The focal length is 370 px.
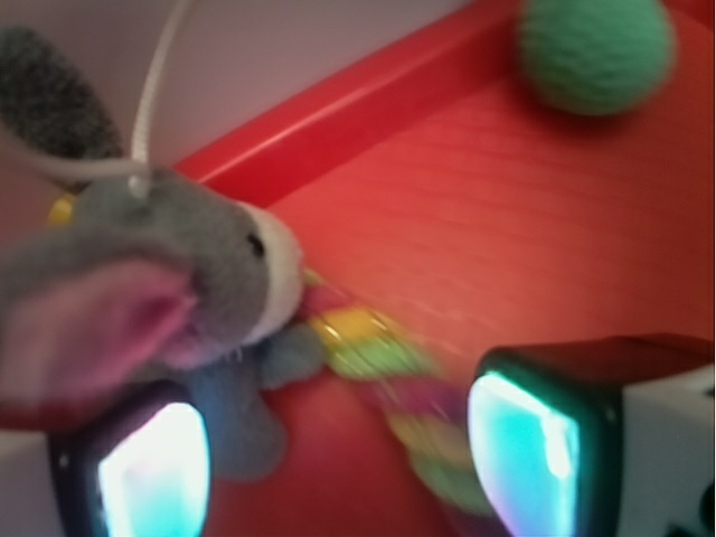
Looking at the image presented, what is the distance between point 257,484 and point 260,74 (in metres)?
0.104

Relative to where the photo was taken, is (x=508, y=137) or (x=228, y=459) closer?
(x=228, y=459)

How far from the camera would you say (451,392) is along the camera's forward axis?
7.5cm

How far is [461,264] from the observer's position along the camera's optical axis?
96mm

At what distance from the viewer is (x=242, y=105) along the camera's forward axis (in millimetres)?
99

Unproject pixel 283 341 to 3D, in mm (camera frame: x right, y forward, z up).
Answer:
(-12, 77, -14)

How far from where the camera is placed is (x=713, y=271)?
3.35 inches

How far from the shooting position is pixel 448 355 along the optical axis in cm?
9.0

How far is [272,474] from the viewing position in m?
0.088

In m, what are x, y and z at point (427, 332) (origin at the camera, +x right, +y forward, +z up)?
(0.022, 0.092, -0.015)

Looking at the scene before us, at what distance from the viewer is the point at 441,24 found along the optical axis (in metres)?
0.101

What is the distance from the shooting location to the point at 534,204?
3.86 inches

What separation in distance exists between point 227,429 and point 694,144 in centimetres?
14.5

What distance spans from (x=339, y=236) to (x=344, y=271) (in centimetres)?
1.0

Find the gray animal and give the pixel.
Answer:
(184, 292)

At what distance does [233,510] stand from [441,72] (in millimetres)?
129
